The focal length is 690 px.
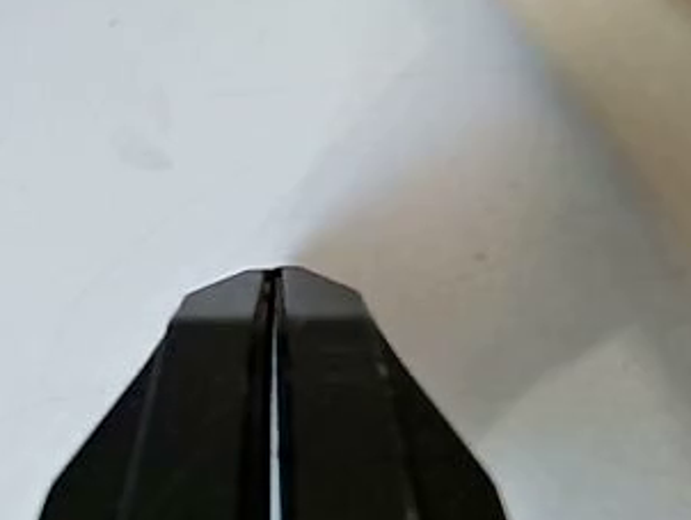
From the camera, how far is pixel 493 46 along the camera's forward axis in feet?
0.351

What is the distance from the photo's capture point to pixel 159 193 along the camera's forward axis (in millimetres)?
108

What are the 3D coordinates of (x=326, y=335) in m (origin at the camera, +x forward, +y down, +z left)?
(0.079, 0.009, 0.002)

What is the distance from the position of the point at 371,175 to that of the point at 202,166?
0.027 metres

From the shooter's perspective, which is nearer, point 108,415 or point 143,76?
point 108,415

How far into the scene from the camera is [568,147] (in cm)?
10.1

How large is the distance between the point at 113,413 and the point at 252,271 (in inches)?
1.47

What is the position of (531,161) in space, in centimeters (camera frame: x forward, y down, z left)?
(10.2, -1.4, -2.6)

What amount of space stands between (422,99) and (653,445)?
5.6 cm

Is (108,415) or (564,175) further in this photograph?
(564,175)

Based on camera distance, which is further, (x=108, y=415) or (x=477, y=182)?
(x=477, y=182)

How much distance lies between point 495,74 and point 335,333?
0.050m

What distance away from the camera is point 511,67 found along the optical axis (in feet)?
0.347

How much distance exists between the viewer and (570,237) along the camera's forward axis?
0.323 feet

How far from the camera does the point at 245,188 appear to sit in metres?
0.106

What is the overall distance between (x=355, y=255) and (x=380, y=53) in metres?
0.034

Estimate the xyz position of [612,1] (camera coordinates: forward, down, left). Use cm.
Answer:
(10.5, -3.8, -3.8)

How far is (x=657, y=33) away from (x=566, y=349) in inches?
1.86

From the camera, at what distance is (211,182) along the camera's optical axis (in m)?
0.108

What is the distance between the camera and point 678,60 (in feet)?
0.334

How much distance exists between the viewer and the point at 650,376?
0.092 metres
